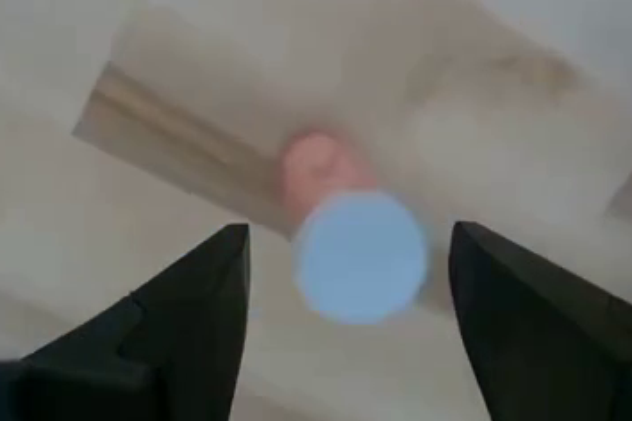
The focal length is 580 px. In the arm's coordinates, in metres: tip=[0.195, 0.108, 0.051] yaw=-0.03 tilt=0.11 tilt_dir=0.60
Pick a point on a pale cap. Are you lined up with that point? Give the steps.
Pale cap: at (357, 255)
Where the gripper would land: (348, 231)
Gap right in the picture ≈ 0.002 m
Gap up in the picture ≈ -0.006 m
Picture right, in the arm's axes = (cos(yaw), sin(yaw)) = (cos(-0.03), sin(-0.03)) = (1.000, -0.030)
Picture up, in the arm's axes = (-sin(yaw), cos(yaw)) = (0.030, 1.000)
Move = gap right × picture right + gap up × picture up = 0.002 × (1.000, -0.030) + (-0.006) × (0.030, 1.000) = (0.002, -0.006) m
Target = tip + move = (0.195, 0.108) + (0.002, -0.006) = (0.197, 0.102) m
Distance to move = √(0.002² + (-0.006)²) = 0.006 m
Lined up (within 0.02 m)? 0.006 < 0.02, so yes
